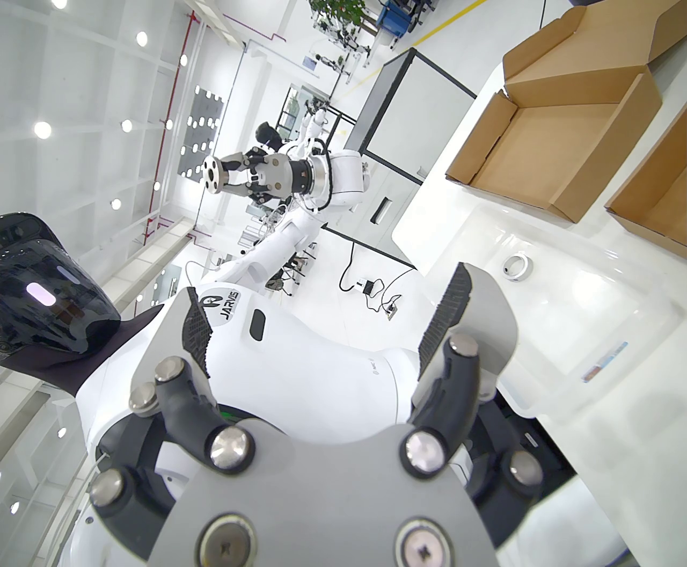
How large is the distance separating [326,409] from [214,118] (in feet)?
21.99

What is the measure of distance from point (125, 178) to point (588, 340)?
22.344 feet

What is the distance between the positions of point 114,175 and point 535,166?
254.58 inches

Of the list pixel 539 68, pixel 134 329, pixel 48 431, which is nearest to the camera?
pixel 134 329

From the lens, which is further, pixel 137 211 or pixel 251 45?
pixel 137 211

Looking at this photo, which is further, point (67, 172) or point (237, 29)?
point (237, 29)

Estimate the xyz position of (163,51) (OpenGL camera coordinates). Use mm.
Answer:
(-3127, 4343, -4655)

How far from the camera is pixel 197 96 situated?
5313 millimetres

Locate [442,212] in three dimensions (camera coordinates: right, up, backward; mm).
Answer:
(315, 178, -697)

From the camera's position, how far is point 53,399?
10.163ft

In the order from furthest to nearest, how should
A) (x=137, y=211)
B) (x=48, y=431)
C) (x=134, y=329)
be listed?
1. (x=137, y=211)
2. (x=48, y=431)
3. (x=134, y=329)

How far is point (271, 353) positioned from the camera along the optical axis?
1.248ft

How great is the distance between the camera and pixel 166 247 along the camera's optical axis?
234.96 inches

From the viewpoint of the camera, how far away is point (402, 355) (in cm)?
52.1

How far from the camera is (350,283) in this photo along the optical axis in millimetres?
2966

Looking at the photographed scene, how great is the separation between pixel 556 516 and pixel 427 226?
64.0cm

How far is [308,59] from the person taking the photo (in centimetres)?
491.4

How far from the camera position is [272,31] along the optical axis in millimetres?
4749

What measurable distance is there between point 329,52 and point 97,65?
12.707 feet

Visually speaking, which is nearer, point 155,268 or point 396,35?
point 396,35

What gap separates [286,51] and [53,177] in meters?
4.60

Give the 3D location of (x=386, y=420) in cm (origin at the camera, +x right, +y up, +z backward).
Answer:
(9.3, -23.0, -40.9)

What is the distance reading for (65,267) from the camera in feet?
1.18
